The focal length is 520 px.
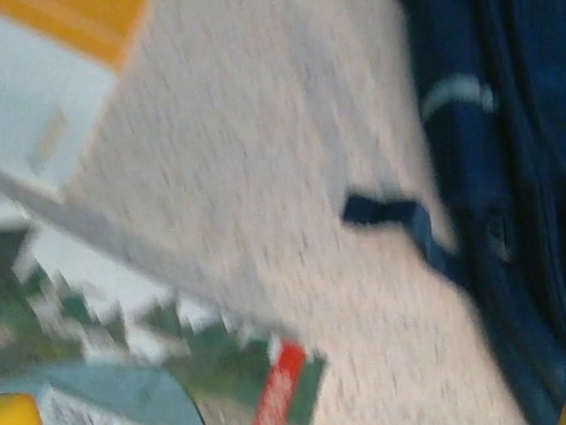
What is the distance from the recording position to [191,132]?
0.936ft

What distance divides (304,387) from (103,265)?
10.9 cm

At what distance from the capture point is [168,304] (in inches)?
9.47

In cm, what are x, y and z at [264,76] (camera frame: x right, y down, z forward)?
(-1.1, -8.4, 32.5)

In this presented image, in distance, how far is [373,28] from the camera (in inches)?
15.47

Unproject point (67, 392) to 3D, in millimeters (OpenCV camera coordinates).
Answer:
(-88, 73, 208)

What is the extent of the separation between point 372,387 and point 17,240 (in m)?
0.192

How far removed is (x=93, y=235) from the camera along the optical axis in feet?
0.790

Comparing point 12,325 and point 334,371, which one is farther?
point 334,371

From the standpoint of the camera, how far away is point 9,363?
203 mm

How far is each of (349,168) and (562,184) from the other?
14.8 centimetres

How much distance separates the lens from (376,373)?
28.4cm

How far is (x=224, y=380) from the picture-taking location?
0.770 ft

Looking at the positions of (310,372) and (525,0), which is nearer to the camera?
(310,372)

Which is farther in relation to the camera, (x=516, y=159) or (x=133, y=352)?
(x=516, y=159)

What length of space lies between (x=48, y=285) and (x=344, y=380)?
15.4 centimetres

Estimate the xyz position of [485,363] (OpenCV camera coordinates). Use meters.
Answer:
(0.129, 0.096, 0.325)

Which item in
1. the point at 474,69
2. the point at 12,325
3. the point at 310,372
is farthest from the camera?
the point at 474,69

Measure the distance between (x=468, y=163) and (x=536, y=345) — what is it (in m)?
0.121

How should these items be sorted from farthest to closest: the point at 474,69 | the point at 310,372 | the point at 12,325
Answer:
1. the point at 474,69
2. the point at 310,372
3. the point at 12,325

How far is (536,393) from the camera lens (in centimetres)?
30.8

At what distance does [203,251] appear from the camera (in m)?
0.263

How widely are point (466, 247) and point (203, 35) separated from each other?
0.701ft
